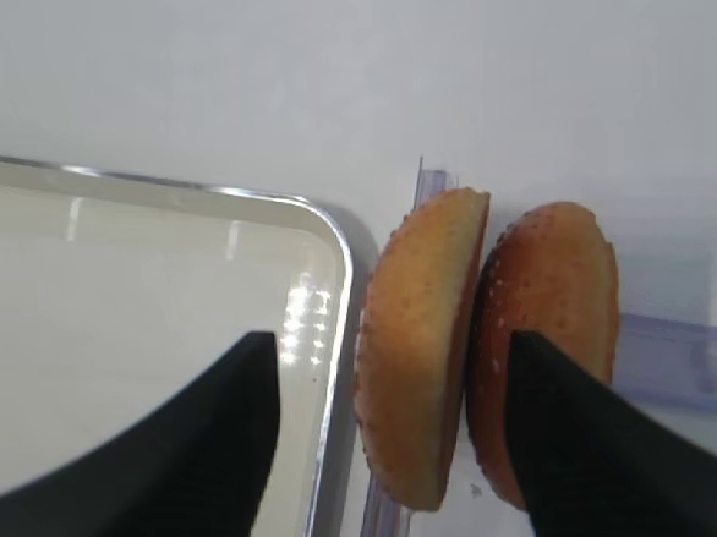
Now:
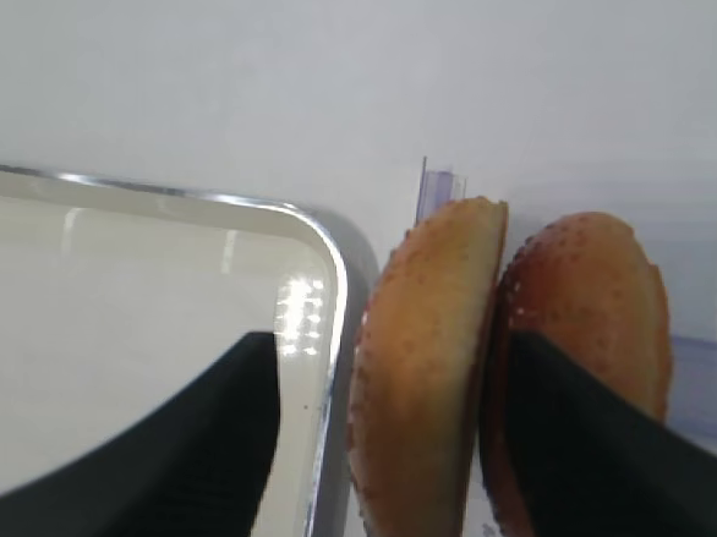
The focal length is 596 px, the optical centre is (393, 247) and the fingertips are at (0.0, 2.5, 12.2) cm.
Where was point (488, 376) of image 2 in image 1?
[472, 337]
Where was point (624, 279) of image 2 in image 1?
[583, 253]
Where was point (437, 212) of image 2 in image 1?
[430, 199]
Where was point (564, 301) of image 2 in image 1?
[534, 272]
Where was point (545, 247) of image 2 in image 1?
[521, 230]
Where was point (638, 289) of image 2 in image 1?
[593, 260]
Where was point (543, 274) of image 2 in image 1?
[519, 252]
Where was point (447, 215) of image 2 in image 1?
[438, 201]
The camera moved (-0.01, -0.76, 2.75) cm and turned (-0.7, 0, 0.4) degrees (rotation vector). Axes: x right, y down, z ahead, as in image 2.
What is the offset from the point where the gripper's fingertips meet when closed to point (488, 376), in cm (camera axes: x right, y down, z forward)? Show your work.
Same point in image 1: (472, 337)
Lens distortion: small
Without the rotation = (472, 337) rotated by (0.7, 0, -0.4) degrees = (472, 329)
Parallax in y = 329 - 376 = -47 px
Pixels from centre = 329 - 247 = 82 px
Depth = (focal length × move down - pixels from centre × move ahead) / parallax = (596 × (-0.76) - 82 × 2.75) / (-47) = (-452.96 - 225.5) / (-47) = -678.46 / (-47) = 14.4 cm
Right of the camera = (x - centre x) × depth / focal length = (488 - 393) × 14.4 / 596 = 2.3 cm
Down from the camera = (y - centre y) × depth / focal length = (376 - 247) × 14.4 / 596 = 3.1 cm
Offset = (right, down, depth) - fingertips = (2.3, 3.1, 14.4) - (0.0, 2.5, 12.2) = (2.3, 0.6, 2.2) cm
Would the fingertips close on that exact spot? no
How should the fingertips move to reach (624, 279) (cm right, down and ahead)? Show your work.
Same point in image 1: (583, 253)
Lens distortion: small
Without the rotation = (583, 253) rotated by (0.7, 0, -0.4) degrees = (583, 244)
Parallax in x = 583 - 624 = -41 px
Pixels from centre = 583 - 393 = 190 px
Depth = (focal length × move right - pixels from centre × move ahead) / parallax = (596 × (-0.01) - 190 × 2.75) / (-41) = (-5.96 - 522.5) / (-41) = -528.46 / (-41) = 12.9 cm
Right of the camera = (x - centre x) × depth / focal length = (624 - 393) × 12.9 / 596 = 5.0 cm
Down from the camera = (y - centre y) × depth / focal length = (279 - 247) × 12.9 / 596 = 0.7 cm
Offset = (right, down, depth) - fingertips = (5.0, 0.7, 12.9) - (0.0, 2.5, 12.2) = (5.0, -1.8, 0.7) cm
Would the fingertips close on that exact spot? maybe
